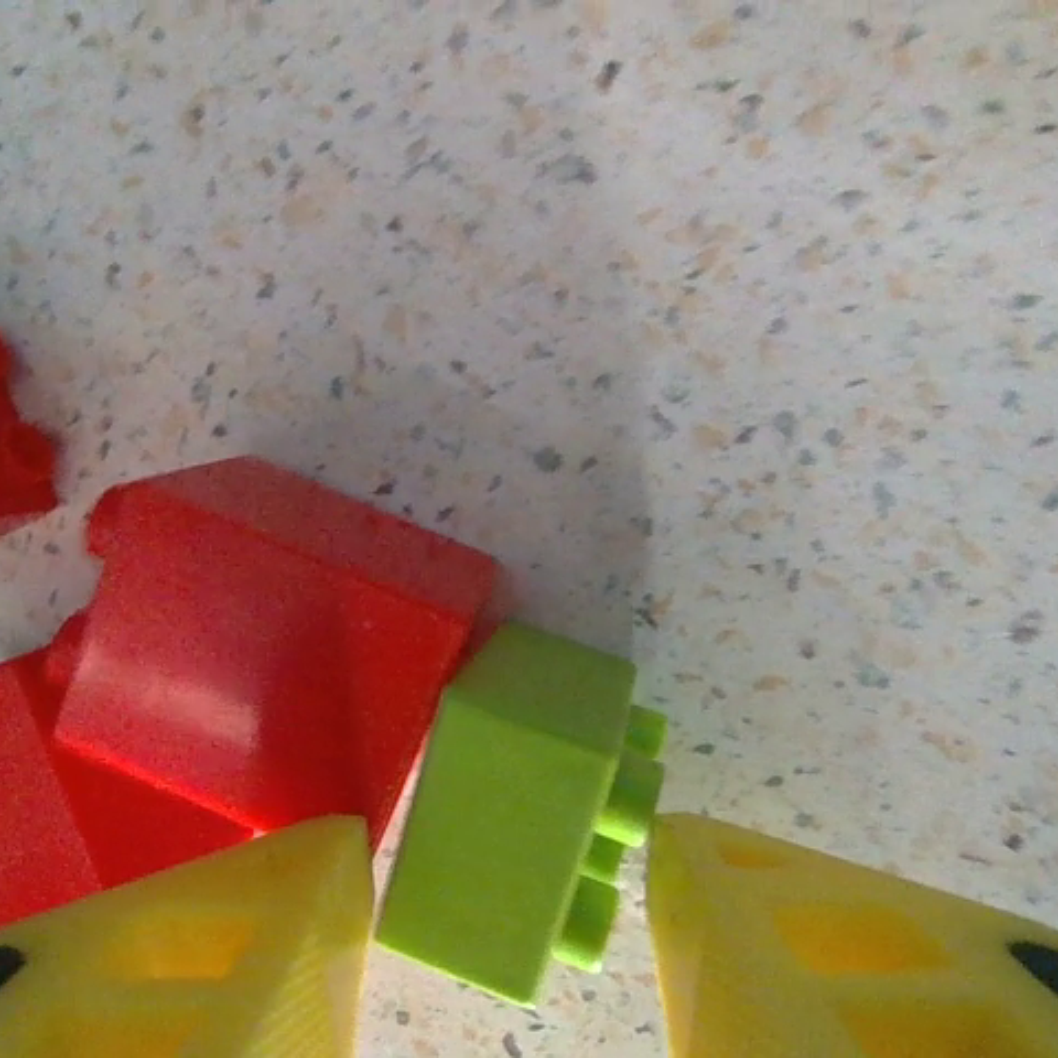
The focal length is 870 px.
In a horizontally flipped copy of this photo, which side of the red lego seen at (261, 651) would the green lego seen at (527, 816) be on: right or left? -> Left.
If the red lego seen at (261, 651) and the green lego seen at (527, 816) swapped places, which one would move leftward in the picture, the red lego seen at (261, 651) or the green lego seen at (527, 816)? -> The green lego.
